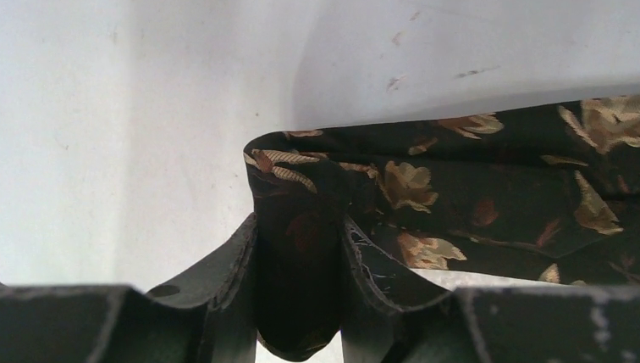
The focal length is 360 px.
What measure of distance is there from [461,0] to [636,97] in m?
0.07

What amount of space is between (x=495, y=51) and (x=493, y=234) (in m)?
0.08

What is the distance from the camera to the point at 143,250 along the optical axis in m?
0.25

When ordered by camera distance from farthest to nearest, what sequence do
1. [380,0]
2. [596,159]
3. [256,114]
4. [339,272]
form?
[256,114], [380,0], [596,159], [339,272]

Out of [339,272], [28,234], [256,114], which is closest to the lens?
[339,272]

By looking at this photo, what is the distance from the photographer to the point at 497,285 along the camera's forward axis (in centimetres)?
16.9

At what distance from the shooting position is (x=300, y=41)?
17.9cm

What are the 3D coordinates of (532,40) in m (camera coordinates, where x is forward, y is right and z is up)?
(0.145, 0.084, 0.056)

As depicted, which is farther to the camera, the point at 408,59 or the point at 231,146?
the point at 231,146

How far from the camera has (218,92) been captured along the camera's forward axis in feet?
0.66

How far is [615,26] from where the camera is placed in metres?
0.14

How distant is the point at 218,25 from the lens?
0.19 metres

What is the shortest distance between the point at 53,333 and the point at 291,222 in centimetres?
7.8

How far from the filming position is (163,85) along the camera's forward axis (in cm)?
21.3

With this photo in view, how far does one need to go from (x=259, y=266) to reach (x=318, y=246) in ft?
0.07

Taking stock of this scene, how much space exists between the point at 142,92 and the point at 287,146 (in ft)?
0.38

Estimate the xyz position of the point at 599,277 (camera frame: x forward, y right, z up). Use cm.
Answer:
(14.9, 11.3, -3.9)

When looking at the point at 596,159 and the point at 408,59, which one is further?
the point at 408,59

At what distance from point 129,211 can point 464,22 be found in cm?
22.7

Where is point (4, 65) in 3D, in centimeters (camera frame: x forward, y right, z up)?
(26.0, -23.5, 8.6)

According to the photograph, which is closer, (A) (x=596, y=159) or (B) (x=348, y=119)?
(A) (x=596, y=159)

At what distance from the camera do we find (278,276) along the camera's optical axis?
0.11m

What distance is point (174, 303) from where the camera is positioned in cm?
6.2
